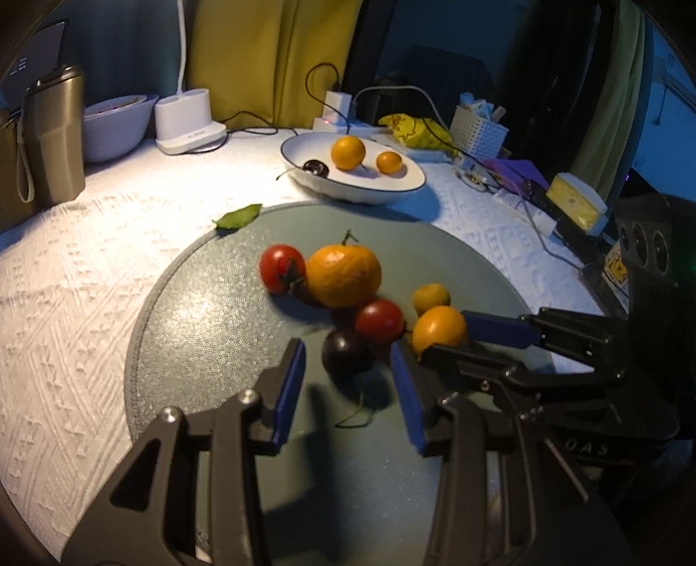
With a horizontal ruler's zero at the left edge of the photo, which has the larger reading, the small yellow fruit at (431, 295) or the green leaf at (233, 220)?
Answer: The small yellow fruit
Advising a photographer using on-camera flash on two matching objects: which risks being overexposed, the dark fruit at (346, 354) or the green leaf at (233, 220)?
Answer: The dark fruit
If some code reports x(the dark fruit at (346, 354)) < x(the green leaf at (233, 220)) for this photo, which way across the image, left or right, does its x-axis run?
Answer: Left
